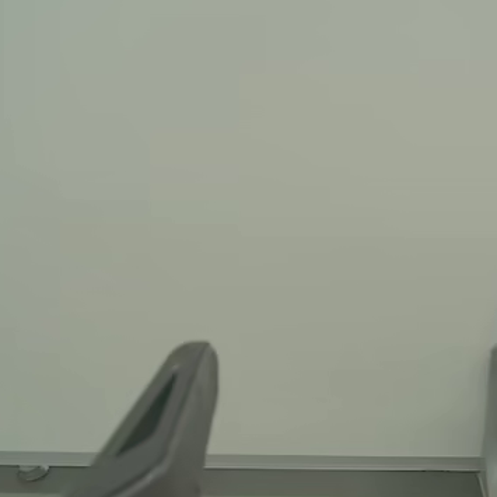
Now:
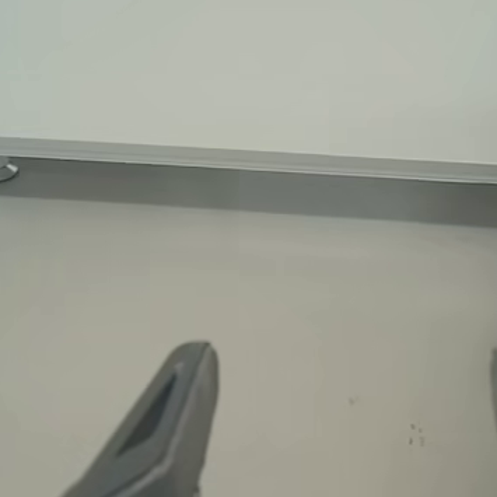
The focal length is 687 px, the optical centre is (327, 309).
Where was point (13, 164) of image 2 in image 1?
[45, 466]
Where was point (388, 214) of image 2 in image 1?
[351, 494]
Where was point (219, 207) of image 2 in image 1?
[216, 495]
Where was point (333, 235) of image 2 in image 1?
out of view
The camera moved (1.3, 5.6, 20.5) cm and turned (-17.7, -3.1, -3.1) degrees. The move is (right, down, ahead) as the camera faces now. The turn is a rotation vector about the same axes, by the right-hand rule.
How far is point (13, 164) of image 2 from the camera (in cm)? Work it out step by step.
Same point in image 1: (45, 466)
Lens distortion: small
Corrected for the turn = (45, 466) rotated by (17.7, 3.1, 3.1) degrees = (90, 236)
Shift in x = 90 - 13 = 77 px
Pixels from centre = 90 - 327 = -237 px
Depth = (focal length · move right - pixels from centre · move ahead) / shift = (687 · 1.3 - (-237) · 20.5) / 77 = (893.1 - (-4858.5)) / 77 = 5751.6 / 77 = 74.7 cm
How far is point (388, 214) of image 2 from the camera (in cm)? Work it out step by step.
Same point in image 1: (351, 494)
Lens distortion: small
Corrected for the turn = (351, 494) rotated by (17.7, 3.1, 3.1) degrees = (383, 280)
Shift in y = 280 - 214 = 66 px
Pixels from centre = 280 - 309 = -29 px
Depth = (focal length · move down - pixels from centre · move ahead) / shift = (687 · 5.6 - (-29) · 20.5) / 66 = (3847.2 - (-594.5)) / 66 = 4441.7 / 66 = 67.3 cm
